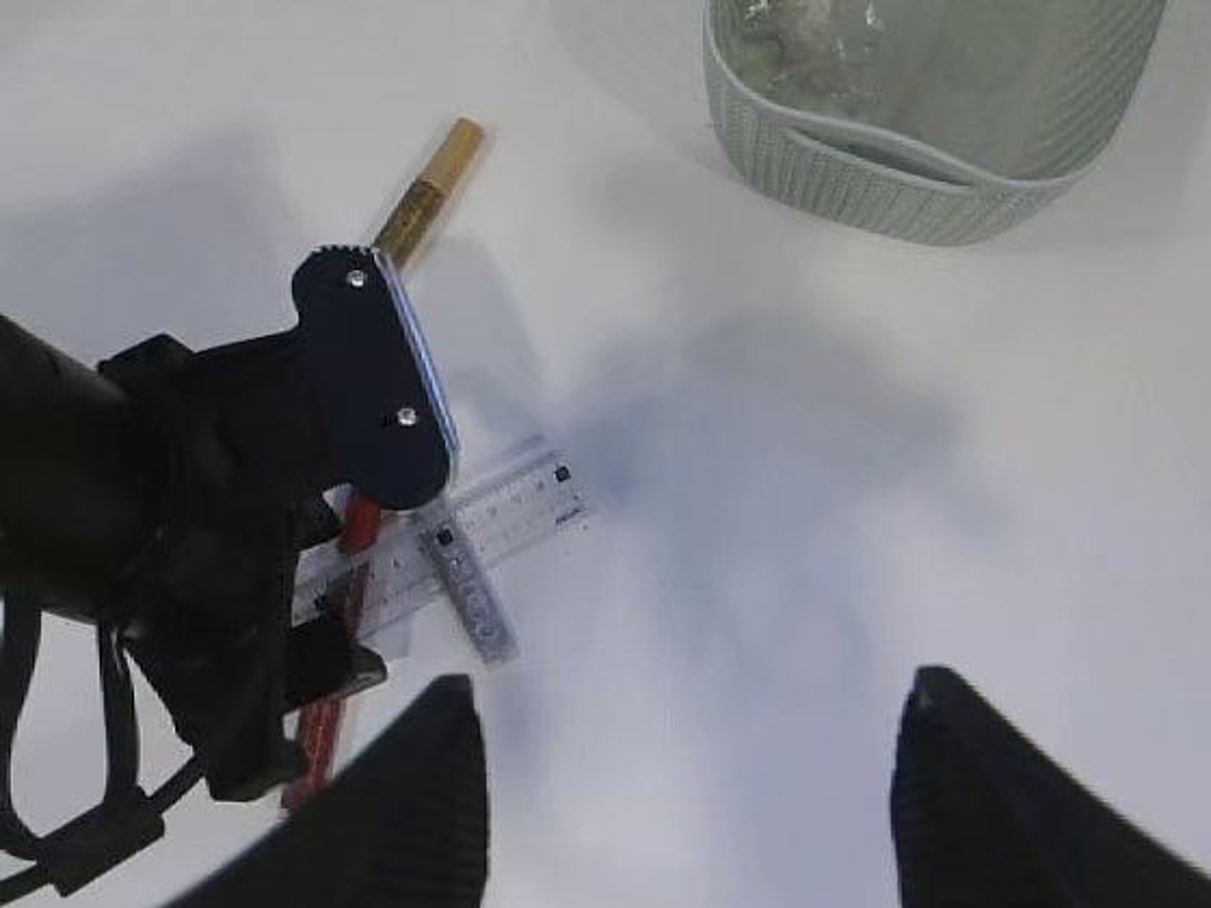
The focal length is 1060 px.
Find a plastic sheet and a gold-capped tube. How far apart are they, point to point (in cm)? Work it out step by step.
Plastic sheet: at (812, 33), depth ≈ 42.5 cm
Gold-capped tube: at (429, 182), depth ≈ 42.8 cm
Offset in the image plane ≈ 16.4 cm
Depth offset = 42.8 - 42.5 = 0.3 cm
Distance = √(offset in the image plane² + depth offset²) = √(16.4² + 0.3²) = 16.4 cm
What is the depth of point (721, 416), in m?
0.43
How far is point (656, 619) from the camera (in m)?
0.41
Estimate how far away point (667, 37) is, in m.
0.46
